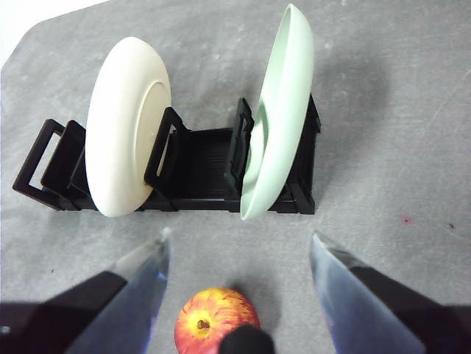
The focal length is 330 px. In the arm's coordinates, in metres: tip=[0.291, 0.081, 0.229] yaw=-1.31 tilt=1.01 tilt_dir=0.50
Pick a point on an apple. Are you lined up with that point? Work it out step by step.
Apple: at (214, 324)
Where the gripper would land if lowered straight down: (322, 332)
Error right in the picture ≈ -0.080 m
Error up in the picture ≈ 0.000 m
Picture right, in the arm's axes = (cos(yaw), sin(yaw)) = (cos(-1.31), sin(-1.31)) = (0.258, -0.966)
Picture up, in the arm's axes = (-sin(yaw), cos(yaw)) = (0.966, 0.258)
Move = error right · picture right + error up · picture up = -0.080 · (0.258, -0.966) + 0.000 · (0.966, 0.258) = (-0.021, 0.077) m
Goal = tip + move = (0.291, 0.081) + (-0.021, 0.077) = (0.270, 0.158) m
Distance to move = √((-0.021)² + 0.077²) = 0.080 m
Lined up (within 0.02 m)? 0.080 ≥ 0.02, so no
